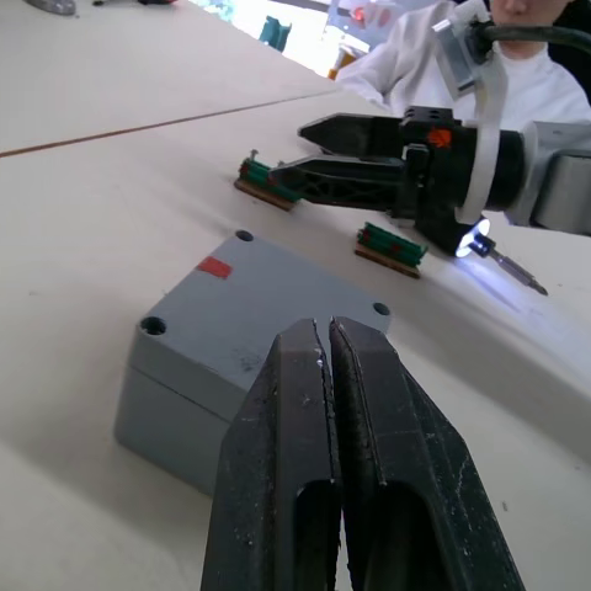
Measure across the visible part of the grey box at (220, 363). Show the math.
True span ≈ 9.9 cm
Endpoints: (129, 449), (322, 269)
Span in the image = √((322 − 129)² + (449 − 269)²) = 264 px
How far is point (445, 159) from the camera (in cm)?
27.7
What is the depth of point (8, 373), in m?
0.171
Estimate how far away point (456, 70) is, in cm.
26.4
